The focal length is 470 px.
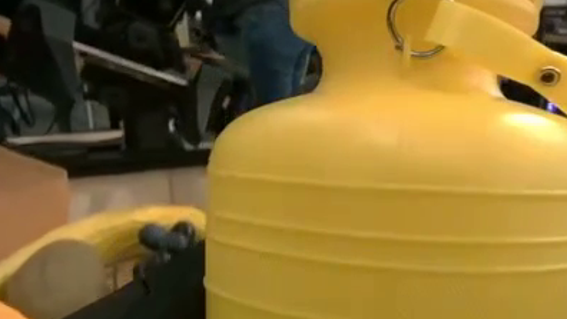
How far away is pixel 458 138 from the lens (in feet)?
0.198

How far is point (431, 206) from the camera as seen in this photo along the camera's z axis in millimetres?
58

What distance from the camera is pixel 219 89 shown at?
385mm

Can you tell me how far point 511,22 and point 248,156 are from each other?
0.156 feet

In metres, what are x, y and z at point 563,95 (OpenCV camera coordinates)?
(0.045, -0.010, 0.069)

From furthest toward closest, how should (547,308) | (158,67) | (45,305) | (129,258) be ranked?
(158,67) > (129,258) > (45,305) > (547,308)

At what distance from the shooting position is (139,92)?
1.242ft

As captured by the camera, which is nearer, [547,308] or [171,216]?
[547,308]

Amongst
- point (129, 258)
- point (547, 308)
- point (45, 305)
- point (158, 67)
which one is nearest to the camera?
point (547, 308)

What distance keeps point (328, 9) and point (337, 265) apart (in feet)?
0.138

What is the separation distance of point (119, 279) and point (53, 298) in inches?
2.91

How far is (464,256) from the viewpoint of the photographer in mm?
58

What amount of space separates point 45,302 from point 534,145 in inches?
10.04

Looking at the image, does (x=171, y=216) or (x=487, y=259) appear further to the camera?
(x=171, y=216)

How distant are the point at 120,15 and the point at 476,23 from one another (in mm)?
339

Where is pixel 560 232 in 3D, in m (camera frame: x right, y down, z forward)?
(0.037, 0.010, 0.058)

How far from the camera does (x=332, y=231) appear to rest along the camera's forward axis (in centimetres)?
6.1

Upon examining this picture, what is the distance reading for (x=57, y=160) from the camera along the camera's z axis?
0.521 meters

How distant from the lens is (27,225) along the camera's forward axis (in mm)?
335

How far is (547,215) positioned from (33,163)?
369mm

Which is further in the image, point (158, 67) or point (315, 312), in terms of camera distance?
point (158, 67)

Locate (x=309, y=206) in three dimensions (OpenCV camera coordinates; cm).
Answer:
(0.4, 0.6, 6.3)

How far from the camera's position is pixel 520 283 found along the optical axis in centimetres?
5.7
